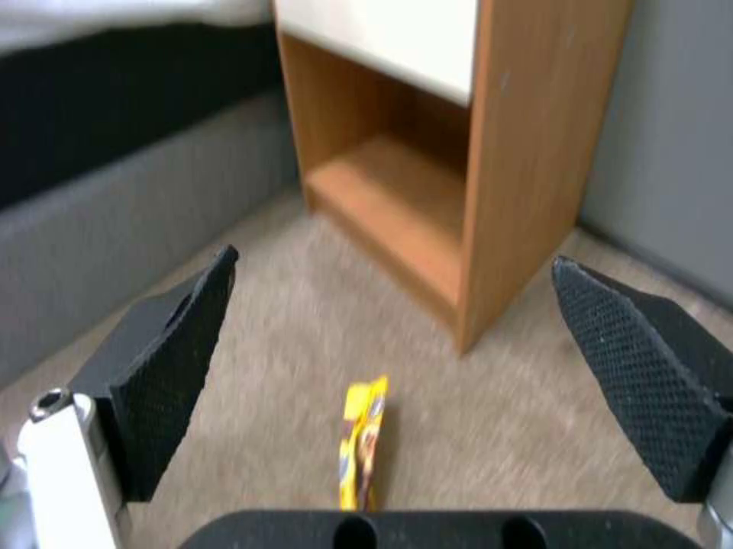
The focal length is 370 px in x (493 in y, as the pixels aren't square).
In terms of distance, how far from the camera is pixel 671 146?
48.2 centimetres

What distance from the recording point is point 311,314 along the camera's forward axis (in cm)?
54.6

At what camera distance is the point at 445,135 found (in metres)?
0.680

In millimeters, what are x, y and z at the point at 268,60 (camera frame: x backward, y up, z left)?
(-626, 269, 170)

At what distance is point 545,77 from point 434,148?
0.308 m

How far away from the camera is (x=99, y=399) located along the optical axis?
7.0 cm

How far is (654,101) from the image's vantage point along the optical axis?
0.480 meters

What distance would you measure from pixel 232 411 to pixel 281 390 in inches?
2.43

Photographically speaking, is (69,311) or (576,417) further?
(69,311)

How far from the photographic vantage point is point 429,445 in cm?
41.0

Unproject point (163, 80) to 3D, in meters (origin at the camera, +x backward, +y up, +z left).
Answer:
(-0.531, 0.208, 0.296)

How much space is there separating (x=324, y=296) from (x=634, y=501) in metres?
0.408

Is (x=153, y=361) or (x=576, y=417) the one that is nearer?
(x=153, y=361)

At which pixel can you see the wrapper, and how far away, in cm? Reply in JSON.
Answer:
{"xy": [363, 442], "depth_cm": 38.1}

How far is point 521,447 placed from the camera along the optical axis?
1.303 feet

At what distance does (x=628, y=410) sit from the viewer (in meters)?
0.090

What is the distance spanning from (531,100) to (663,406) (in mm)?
324
